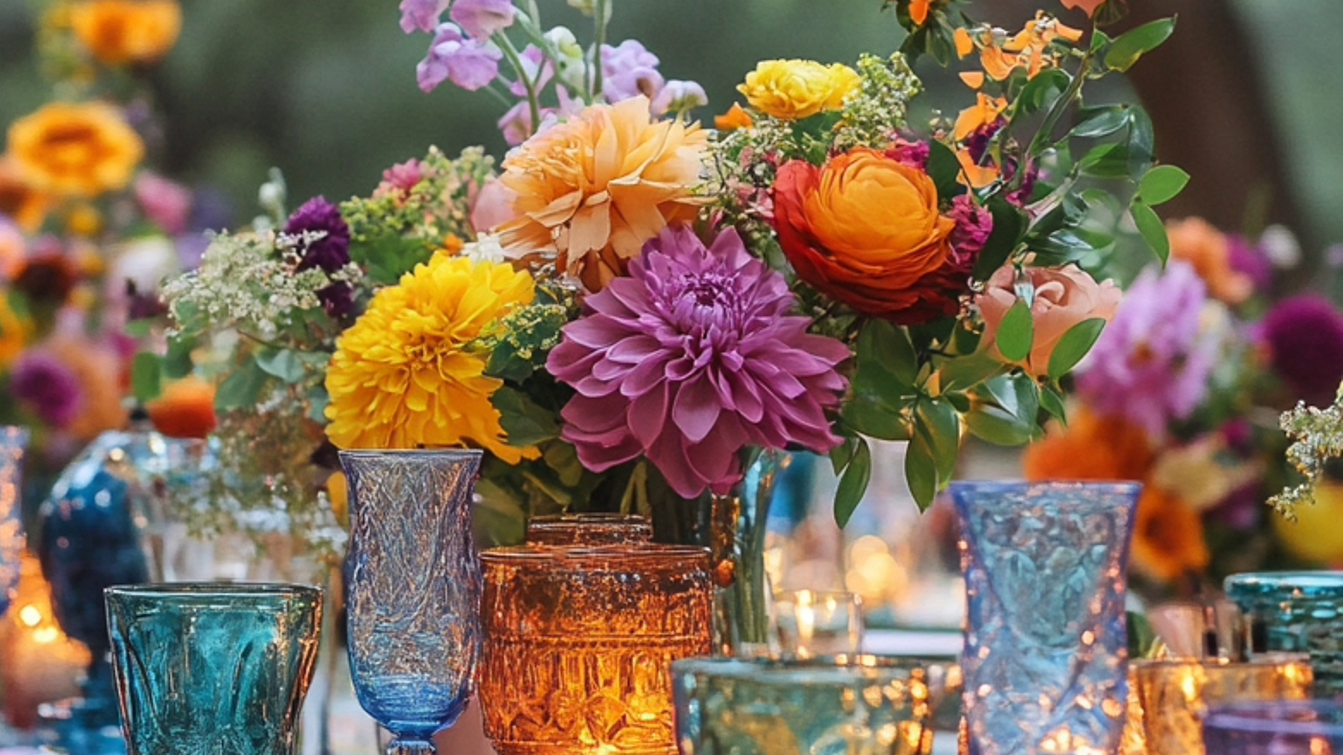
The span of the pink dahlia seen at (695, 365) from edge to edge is 0.11 m.
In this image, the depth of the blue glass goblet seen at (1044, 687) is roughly 1.29 m.
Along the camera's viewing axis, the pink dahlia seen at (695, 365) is 1.54 m out.
